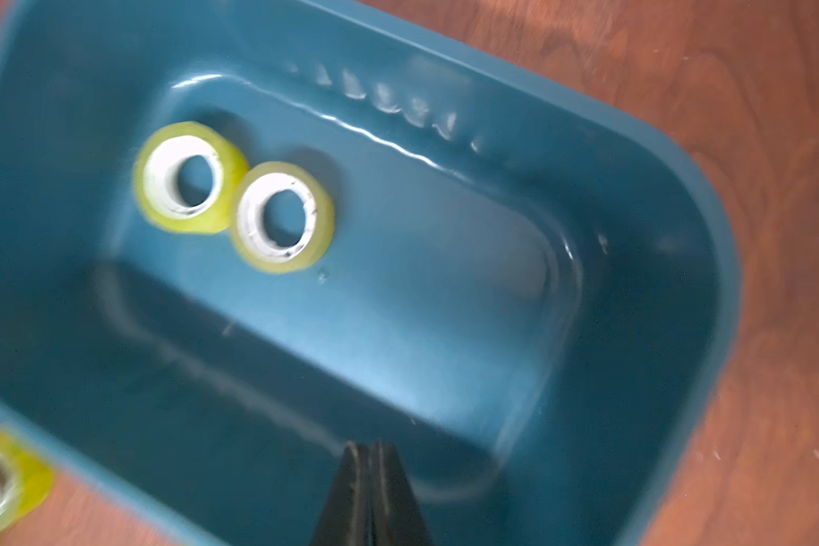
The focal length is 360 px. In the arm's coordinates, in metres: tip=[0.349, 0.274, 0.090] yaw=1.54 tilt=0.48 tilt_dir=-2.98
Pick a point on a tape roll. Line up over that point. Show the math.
Tape roll: pixel (182, 141)
Going straight down, the gripper lands at: (395, 381)
Gap right in the image ≈ -0.098 m
Gap up in the image ≈ 0.102 m
Image right, in the arm's axes = (cos(yaw), sin(yaw)) = (cos(1.54), sin(1.54)) = (0.031, 1.000)
Image up, in the arm's axes = (-sin(yaw), cos(yaw)) = (-1.000, 0.031)
Move = gap right × image right + gap up × image up = -0.098 × (0.031, 1.000) + 0.102 × (-1.000, 0.031) = (-0.105, -0.095) m
New position = tip + move = (0.349, 0.274) + (-0.105, -0.095) = (0.244, 0.179) m
Distance to move = √((-0.105)² + (-0.095)²) = 0.142 m
Lined up to begin with (within 0.02 m)? 0.142 ≥ 0.02, so no
